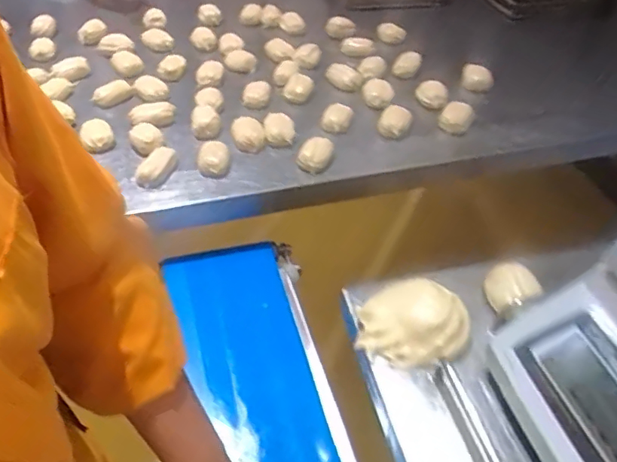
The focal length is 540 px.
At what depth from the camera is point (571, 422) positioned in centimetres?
36.7

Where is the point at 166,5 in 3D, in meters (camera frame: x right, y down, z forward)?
(-0.376, -0.599, 1.431)

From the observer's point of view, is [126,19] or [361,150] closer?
[361,150]

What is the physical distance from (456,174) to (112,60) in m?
0.640

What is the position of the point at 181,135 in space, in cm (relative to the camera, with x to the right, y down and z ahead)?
(-20.0, -15.0, 84.7)

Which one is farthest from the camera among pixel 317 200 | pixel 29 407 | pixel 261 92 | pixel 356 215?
pixel 261 92

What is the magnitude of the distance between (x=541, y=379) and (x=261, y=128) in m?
0.553

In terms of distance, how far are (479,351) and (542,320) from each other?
52mm

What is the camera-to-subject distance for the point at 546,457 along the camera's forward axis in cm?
38.0

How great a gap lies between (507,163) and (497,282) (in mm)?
394

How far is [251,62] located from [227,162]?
306 millimetres

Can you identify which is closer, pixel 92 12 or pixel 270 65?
pixel 270 65

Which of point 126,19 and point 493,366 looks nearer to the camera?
point 493,366

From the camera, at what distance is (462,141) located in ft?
2.746

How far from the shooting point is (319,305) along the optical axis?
0.936 m

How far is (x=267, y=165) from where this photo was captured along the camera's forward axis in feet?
2.625

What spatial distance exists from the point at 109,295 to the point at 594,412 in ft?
1.100

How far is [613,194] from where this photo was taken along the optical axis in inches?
40.13

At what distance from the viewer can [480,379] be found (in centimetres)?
43.9

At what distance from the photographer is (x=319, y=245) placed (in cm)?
89.3

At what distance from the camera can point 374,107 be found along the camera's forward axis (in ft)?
2.952

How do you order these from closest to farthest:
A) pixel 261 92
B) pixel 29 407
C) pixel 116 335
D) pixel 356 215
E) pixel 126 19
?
1. pixel 29 407
2. pixel 116 335
3. pixel 356 215
4. pixel 261 92
5. pixel 126 19

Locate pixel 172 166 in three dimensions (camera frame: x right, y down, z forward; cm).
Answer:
(-19.3, -9.2, 76.7)
